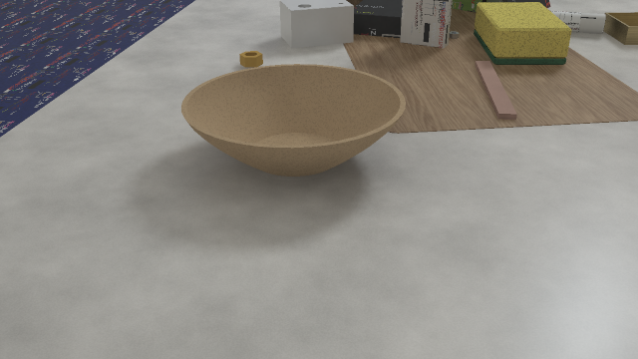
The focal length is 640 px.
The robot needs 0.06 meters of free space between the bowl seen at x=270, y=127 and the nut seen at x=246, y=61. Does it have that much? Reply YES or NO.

YES

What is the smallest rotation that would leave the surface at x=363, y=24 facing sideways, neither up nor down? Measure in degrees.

0

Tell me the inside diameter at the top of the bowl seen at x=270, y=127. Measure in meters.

0.14

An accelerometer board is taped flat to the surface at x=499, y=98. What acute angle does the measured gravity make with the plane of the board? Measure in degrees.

90

